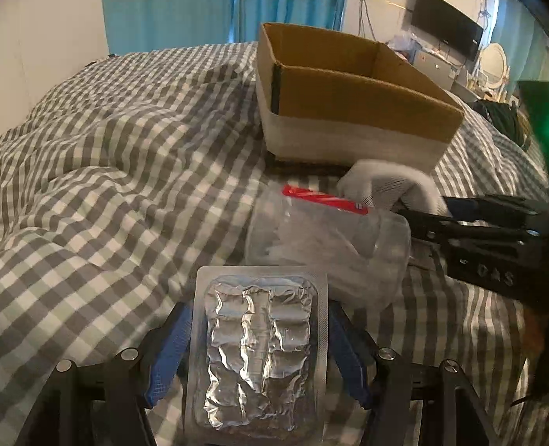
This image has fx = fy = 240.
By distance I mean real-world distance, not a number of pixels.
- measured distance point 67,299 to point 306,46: 389 mm
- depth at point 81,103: 268 mm
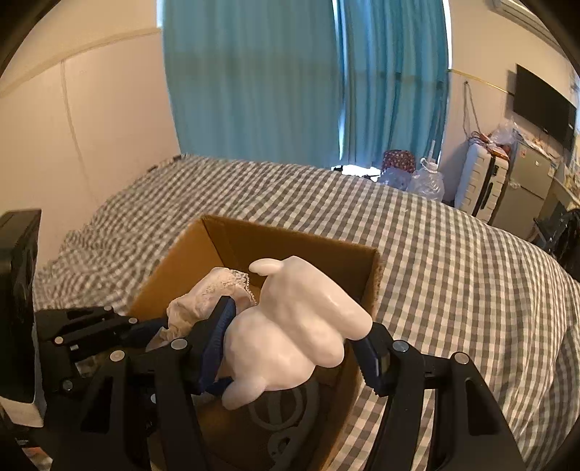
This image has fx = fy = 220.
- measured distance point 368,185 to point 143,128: 628 mm
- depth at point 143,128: 488 mm
